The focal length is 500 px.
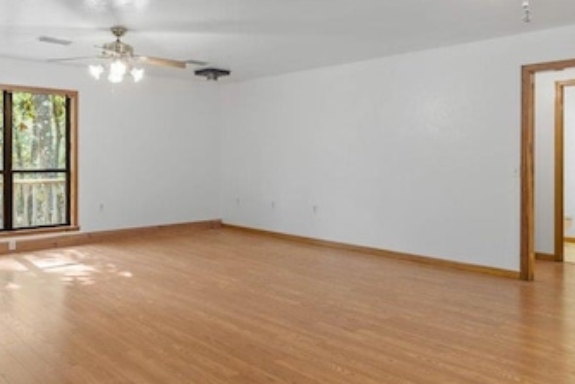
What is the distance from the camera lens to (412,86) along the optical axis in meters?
6.18

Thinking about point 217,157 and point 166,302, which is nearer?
point 166,302

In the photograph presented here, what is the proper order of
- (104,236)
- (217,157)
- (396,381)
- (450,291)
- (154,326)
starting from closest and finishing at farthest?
1. (396,381)
2. (154,326)
3. (450,291)
4. (104,236)
5. (217,157)

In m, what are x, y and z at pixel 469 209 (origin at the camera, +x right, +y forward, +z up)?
(1.96, 5.84, -0.16)

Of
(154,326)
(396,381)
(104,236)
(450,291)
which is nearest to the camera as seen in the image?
(396,381)

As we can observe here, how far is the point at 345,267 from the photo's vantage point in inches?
231

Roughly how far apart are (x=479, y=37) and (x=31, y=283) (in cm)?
520

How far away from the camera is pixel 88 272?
5237 mm

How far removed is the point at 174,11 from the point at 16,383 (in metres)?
2.91

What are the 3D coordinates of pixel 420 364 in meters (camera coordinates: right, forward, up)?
(0.77, 3.25, -1.00)

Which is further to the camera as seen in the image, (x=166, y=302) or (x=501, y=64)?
(x=501, y=64)

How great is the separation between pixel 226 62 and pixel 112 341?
4.16 m

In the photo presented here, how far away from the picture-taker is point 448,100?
19.4ft

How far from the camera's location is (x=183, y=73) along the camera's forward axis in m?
7.37

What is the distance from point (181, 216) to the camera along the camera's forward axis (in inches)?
323

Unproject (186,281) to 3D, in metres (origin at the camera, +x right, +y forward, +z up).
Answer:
(-1.01, 5.01, -0.86)

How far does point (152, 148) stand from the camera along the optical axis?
772cm

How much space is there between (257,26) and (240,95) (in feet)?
12.2

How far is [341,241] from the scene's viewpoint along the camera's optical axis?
276 inches

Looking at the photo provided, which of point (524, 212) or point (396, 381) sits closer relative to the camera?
point (396, 381)

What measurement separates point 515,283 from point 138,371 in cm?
389

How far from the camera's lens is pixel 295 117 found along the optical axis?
751 centimetres

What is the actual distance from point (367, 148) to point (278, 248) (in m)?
1.78
